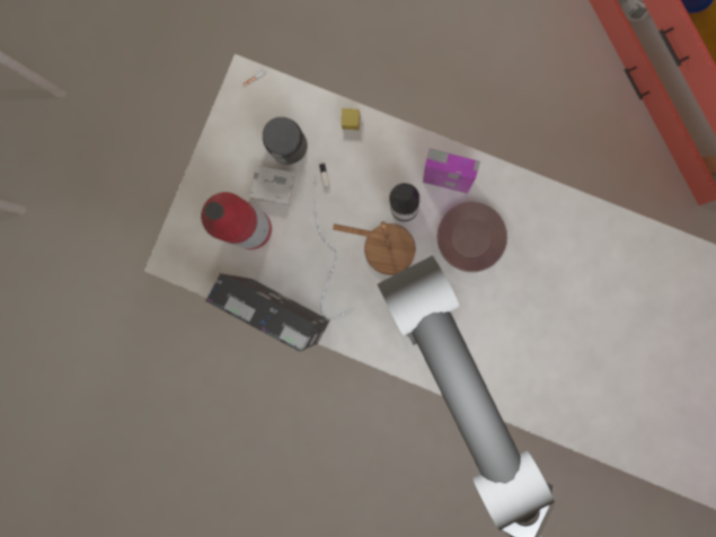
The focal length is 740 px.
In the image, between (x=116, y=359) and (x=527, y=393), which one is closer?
(x=527, y=393)

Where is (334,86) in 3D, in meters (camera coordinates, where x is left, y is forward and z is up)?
(0.072, 2.276, 0.560)

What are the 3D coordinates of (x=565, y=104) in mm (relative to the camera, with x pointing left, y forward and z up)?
(-630, 2229, 498)

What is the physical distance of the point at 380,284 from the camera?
1.014 metres

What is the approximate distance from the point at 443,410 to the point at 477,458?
1.194 meters

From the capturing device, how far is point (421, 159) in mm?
1554

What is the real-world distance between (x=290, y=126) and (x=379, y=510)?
1260 millimetres

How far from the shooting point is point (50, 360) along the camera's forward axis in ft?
7.517

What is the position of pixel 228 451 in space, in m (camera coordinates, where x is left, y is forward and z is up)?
(0.391, 2.243, -0.554)

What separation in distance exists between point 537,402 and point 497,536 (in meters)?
0.845

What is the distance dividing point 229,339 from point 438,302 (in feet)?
4.499

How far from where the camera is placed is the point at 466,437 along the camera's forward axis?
102.7 cm

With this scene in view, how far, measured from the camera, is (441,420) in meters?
2.207

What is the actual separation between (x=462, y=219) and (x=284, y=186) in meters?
0.377

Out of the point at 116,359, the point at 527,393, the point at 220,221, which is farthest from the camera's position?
the point at 116,359

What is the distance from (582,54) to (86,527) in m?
2.079

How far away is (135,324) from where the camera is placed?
2280mm

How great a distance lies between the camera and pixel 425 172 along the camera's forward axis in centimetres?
142.3

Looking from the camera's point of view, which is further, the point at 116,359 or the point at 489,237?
the point at 116,359

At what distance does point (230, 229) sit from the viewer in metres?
1.312

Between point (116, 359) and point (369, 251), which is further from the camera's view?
point (116, 359)

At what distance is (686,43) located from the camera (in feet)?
5.924

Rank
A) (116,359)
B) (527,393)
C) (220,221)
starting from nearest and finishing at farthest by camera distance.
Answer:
(220,221) < (527,393) < (116,359)
